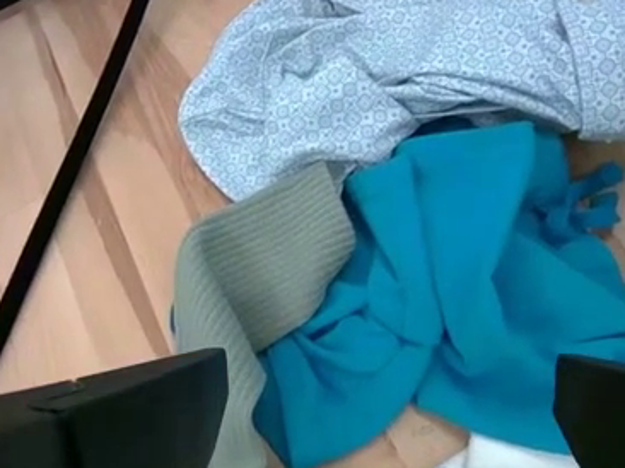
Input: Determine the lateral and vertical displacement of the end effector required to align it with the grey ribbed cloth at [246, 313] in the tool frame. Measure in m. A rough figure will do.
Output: 0.06 meters left / 0.07 meters down
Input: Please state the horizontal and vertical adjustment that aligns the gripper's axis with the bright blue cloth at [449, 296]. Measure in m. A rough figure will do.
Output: 0.04 meters right / 0.04 meters down
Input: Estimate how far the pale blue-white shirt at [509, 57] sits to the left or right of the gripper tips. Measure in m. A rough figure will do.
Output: 0.05 meters right
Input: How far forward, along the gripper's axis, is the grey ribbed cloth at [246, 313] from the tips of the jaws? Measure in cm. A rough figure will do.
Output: Approx. 18 centimeters
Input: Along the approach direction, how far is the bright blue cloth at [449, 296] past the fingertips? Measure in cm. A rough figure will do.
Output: Approx. 15 centimeters
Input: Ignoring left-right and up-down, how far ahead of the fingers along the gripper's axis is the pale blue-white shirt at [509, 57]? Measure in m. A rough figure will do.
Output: Approx. 0.13 meters
